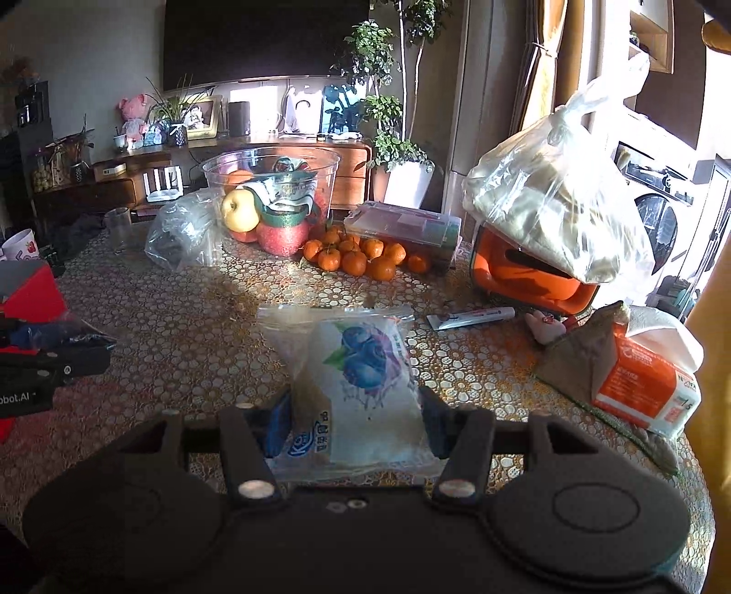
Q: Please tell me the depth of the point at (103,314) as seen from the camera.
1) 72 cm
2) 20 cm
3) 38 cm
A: 3)
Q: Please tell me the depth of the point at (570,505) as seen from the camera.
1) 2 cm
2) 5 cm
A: 2)
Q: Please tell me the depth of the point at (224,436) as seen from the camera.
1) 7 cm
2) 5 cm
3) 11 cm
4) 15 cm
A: 1)
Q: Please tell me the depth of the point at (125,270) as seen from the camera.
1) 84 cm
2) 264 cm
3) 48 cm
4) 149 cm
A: 3)
